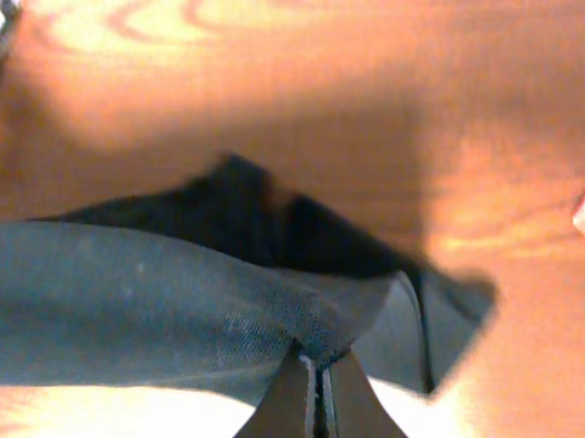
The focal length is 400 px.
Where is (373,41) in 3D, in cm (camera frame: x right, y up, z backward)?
(7.3, 15.8, -34.7)

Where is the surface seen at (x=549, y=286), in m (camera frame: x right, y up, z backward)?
(0.191, -0.051, -0.282)

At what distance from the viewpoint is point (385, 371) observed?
11.36 inches

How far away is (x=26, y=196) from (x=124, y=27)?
21.7 cm

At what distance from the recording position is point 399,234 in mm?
321

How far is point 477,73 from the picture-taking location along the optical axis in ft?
1.034

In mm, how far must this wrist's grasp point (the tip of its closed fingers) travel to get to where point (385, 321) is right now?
208

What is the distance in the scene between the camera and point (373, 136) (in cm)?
33.7

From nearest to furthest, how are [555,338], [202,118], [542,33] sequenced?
[555,338]
[542,33]
[202,118]

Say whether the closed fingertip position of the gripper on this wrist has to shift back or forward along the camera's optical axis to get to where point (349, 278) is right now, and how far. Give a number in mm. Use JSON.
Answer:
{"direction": "forward", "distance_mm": 235}

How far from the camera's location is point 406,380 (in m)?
0.298

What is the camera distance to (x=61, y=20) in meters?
0.470

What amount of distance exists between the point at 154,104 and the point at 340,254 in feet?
0.817

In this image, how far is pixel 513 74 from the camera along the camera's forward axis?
30.6cm

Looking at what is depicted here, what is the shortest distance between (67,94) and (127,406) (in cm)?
33.9

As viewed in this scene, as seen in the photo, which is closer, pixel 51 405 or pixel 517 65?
pixel 517 65

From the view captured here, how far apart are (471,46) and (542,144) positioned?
100 mm

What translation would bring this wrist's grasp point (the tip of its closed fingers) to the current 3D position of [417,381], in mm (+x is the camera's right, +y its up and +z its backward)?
(91, -92, -206)

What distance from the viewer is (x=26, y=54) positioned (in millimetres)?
481

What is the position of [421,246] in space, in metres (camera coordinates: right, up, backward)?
(0.105, -0.022, -0.315)

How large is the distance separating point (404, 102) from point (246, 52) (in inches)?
6.38

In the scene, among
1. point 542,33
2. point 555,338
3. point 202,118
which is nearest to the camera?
point 555,338

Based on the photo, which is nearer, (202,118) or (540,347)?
(540,347)

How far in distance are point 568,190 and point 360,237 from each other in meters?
0.163

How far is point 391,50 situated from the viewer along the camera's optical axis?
340 millimetres

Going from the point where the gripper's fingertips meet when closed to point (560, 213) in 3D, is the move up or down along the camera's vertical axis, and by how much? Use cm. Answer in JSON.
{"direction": "up", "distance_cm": 3.9}

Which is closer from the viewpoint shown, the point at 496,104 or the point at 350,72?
the point at 496,104
